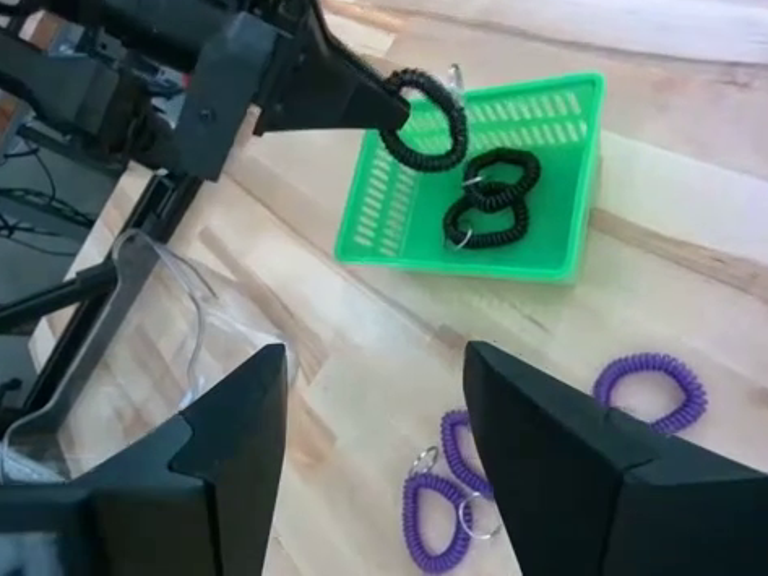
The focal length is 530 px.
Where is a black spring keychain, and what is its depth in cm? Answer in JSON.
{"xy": [491, 195], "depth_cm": 33.8}
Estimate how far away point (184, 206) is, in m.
0.590
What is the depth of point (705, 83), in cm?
29.0
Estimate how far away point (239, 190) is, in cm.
54.1
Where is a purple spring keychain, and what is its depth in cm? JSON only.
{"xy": [647, 362], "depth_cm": 26.8}
